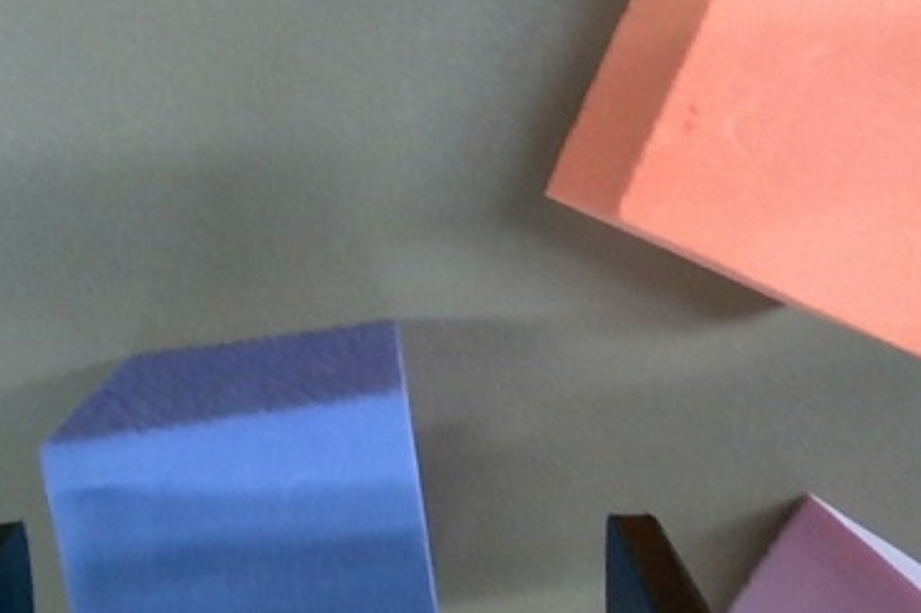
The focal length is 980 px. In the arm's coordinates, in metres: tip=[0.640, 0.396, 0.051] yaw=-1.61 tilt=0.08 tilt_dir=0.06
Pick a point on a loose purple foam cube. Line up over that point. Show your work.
Loose purple foam cube: pixel (246, 568)
Where the gripper would land: (320, 536)
Error right in the image ≈ -0.012 m
Error up in the image ≈ -0.003 m
Image right, in the arm's axes = (cos(yaw), sin(yaw)) = (cos(-1.61), sin(-1.61)) = (-0.039, -0.999)
Image up, in the arm's axes = (-sin(yaw), cos(yaw)) = (0.999, -0.039)
Move = error right * image right + error up * image up = -0.012 * (-0.039, -0.999) + (-0.003) * (0.999, -0.039) = (-0.003, 0.012) m
New position = tip + move = (0.640, 0.396) + (-0.003, 0.012) = (0.637, 0.408) m
Distance to move = sqrt((-0.003)^2 + 0.012^2) = 0.012 m
Lined up already (within 0.02 m)? 0.012 < 0.02, so yes
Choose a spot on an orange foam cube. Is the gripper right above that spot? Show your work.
Orange foam cube: pixel (826, 152)
Where the gripper would land: (320, 536)
Error right in the image ≈ 0.083 m
Error up in the image ≈ 0.063 m
Image right, in the arm's axes = (cos(yaw), sin(yaw)) = (cos(-1.61), sin(-1.61)) = (-0.039, -0.999)
Image up, in the arm's axes = (-sin(yaw), cos(yaw)) = (0.999, -0.039)
Move = error right * image right + error up * image up = 0.083 * (-0.039, -0.999) + 0.063 * (0.999, -0.039) = (0.060, -0.085) m
New position = tip + move = (0.640, 0.396) + (0.060, -0.085) = (0.700, 0.311) m
Distance to move = sqrt(0.060^2 + (-0.085)^2) = 0.104 m
Lined up (within 0.02 m)? 0.104 >= 0.02, so no
